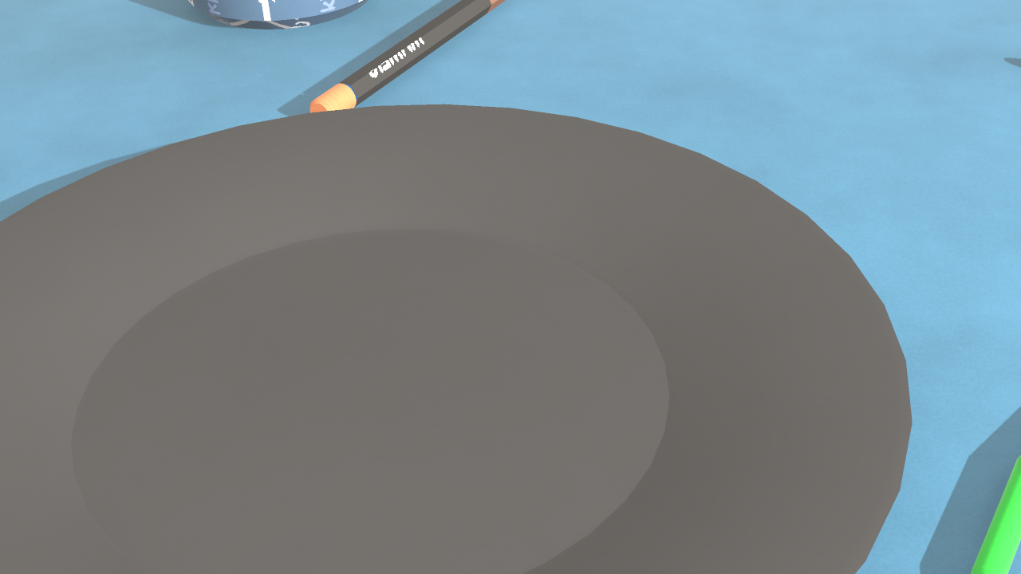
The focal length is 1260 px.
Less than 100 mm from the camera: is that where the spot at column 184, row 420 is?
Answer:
No.
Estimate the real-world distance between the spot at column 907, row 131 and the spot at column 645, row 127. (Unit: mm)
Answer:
82 mm.
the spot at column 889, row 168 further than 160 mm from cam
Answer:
Yes.
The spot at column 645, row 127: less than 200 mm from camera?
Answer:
No.
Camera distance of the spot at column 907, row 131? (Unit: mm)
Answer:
396 mm.
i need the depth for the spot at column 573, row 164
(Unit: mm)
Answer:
360 mm.
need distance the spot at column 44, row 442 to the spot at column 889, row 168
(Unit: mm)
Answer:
248 mm.
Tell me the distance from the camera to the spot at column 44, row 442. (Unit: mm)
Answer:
281 mm.
